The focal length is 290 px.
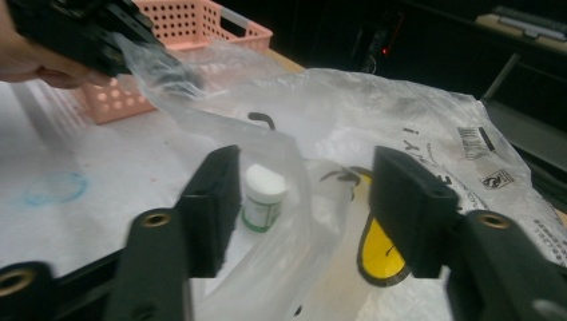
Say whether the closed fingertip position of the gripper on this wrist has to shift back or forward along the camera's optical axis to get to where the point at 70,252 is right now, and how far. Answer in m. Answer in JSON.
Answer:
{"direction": "forward", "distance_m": 0.119}

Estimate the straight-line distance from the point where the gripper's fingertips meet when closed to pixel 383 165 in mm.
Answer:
30

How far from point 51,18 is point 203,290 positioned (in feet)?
0.733

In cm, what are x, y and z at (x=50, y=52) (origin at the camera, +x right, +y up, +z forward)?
(-17.5, 8.2, 21.7)

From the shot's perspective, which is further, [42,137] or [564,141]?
[564,141]

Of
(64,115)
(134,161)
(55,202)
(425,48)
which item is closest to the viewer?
(55,202)

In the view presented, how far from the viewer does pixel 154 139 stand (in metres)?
0.349

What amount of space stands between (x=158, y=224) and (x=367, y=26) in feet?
6.441

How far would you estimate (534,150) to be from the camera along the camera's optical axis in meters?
1.349

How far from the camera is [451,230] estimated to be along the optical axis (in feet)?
0.244

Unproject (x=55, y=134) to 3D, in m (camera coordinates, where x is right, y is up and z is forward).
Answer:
(-0.259, 0.031, 0.328)

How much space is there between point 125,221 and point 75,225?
1.53 inches

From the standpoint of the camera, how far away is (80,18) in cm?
21.0

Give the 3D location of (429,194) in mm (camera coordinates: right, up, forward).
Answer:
(38, -9, 75)

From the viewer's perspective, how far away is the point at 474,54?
1.413 metres

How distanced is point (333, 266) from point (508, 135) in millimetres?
1567

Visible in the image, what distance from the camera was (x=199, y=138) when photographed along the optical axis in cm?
36.4

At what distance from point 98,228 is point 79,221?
0.018 meters

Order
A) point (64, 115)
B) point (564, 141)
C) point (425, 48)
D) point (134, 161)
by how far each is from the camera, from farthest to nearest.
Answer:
1. point (425, 48)
2. point (564, 141)
3. point (64, 115)
4. point (134, 161)

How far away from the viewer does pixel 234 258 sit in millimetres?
249

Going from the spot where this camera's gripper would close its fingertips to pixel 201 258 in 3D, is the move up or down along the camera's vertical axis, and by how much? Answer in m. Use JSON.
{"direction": "down", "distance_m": 0.018}

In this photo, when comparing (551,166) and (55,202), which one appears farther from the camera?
(551,166)

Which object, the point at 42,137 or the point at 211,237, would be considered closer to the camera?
the point at 211,237

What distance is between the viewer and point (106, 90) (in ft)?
1.085

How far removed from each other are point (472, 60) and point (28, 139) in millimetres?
1710

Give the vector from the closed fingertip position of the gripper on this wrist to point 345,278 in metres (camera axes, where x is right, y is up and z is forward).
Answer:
(0.046, -0.094, 0.139)

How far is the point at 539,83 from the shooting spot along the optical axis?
1.239 m
